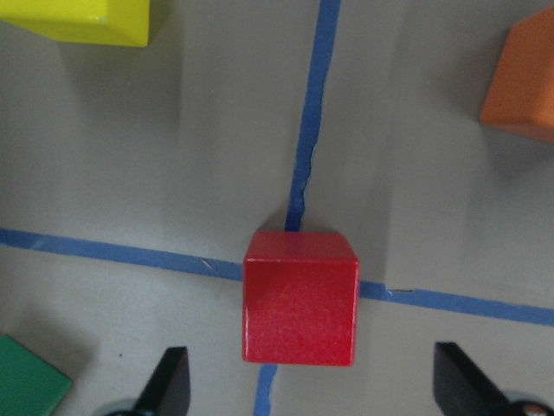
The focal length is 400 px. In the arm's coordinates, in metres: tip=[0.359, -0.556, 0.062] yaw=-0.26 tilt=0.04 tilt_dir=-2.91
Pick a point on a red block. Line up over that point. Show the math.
Red block: at (300, 289)
Where the gripper would land: (307, 341)
Error right in the image ≈ -0.002 m
Error up in the image ≈ 0.023 m
Image right, in the arm's axes = (cos(yaw), sin(yaw)) = (cos(-0.26), sin(-0.26)) = (0.966, -0.257)
Image up, in the arm's axes = (-sin(yaw), cos(yaw)) = (0.257, 0.966)
Move = error right × image right + error up × image up = -0.002 × (0.966, -0.257) + 0.023 × (0.257, 0.966) = (0.004, 0.023) m
Goal = tip + move = (0.359, -0.556) + (0.004, 0.023) = (0.363, -0.533) m
Distance to move = √(0.004² + 0.023²) = 0.023 m
Lined up before the move (within 0.02 m)? 0.023 ≥ 0.02, so no
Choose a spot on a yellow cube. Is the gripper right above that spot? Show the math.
Yellow cube: at (106, 22)
Where the gripper would land: (307, 341)
Error right in the image ≈ -0.078 m
Error up in the image ≈ 0.133 m
Image right, in the arm's axes = (cos(yaw), sin(yaw)) = (cos(-0.26), sin(-0.26)) = (0.966, -0.257)
Image up, in the arm's axes = (-sin(yaw), cos(yaw)) = (0.257, 0.966)
Move = error right × image right + error up × image up = -0.078 × (0.966, -0.257) + 0.133 × (0.257, 0.966) = (-0.041, 0.149) m
Goal = tip + move = (0.359, -0.556) + (-0.041, 0.149) = (0.318, -0.407) m
Distance to move = √((-0.041)² + 0.149²) = 0.155 m
Lined up (within 0.02 m)? 0.155 ≥ 0.02, so no
